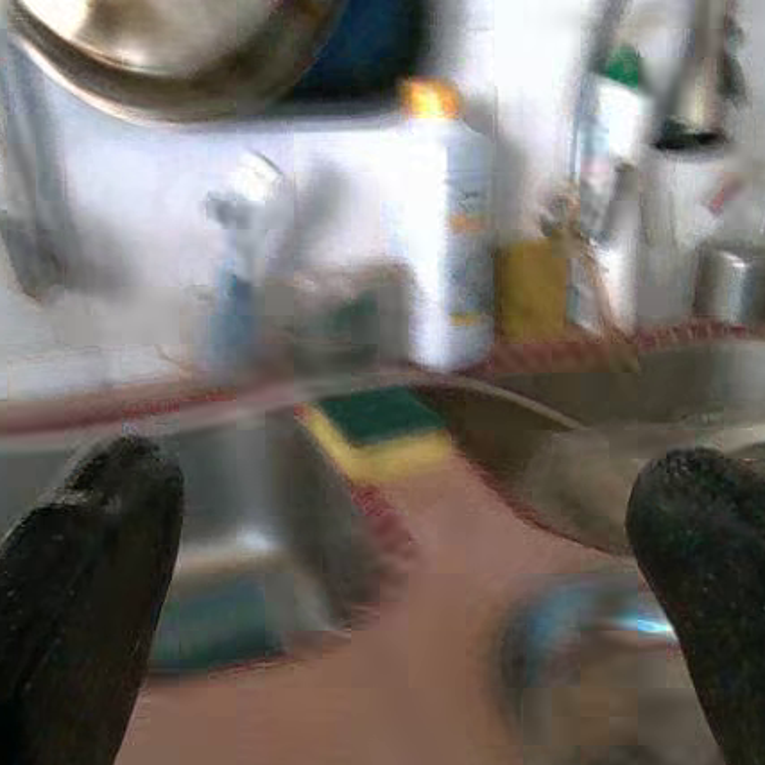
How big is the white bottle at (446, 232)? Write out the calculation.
Physical size ≈ 22.5 cm
Endpoints: (446, 83), (446, 369)
Size in pixels = 369 − 83 = 286 px
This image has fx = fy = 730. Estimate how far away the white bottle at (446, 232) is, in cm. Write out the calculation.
Distance = focal length × physical size / size in pixels = 730 × 22.5 / 286 = 57.4 cm
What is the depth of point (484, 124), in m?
0.65
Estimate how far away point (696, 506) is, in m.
0.09
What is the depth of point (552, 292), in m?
0.69
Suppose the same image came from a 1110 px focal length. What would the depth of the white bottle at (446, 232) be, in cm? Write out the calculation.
Distance = focal length × physical size / size in pixels = 1110 × 22.5 / 286 = 87.3 cm
